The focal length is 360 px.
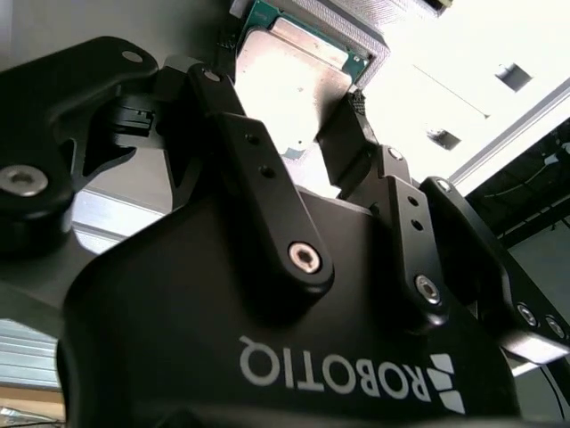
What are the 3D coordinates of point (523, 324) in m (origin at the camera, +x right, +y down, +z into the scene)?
(0.062, 0.029, 0.090)

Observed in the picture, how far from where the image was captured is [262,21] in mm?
121

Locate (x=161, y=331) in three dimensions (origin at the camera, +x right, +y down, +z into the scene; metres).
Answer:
(-0.020, 0.019, 0.058)

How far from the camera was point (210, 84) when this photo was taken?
0.353ft

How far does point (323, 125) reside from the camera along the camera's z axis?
0.17 meters

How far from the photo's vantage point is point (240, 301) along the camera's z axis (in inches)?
2.67

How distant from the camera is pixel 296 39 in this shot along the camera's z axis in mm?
125

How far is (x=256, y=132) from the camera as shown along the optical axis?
3.79 inches

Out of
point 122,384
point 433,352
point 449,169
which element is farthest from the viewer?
point 449,169

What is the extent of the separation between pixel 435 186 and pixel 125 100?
107mm

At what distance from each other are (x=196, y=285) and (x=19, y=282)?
0.100 ft

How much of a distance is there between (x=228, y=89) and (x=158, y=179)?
10.5 centimetres

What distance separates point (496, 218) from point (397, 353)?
1.59m

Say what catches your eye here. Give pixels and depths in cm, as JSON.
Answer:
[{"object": "cpu", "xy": [289, 80], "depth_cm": 14.1}]

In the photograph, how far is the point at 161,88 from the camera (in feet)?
0.36

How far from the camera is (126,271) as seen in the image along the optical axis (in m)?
0.06

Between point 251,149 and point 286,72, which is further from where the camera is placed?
point 286,72

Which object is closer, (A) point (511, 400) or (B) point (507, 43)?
(A) point (511, 400)
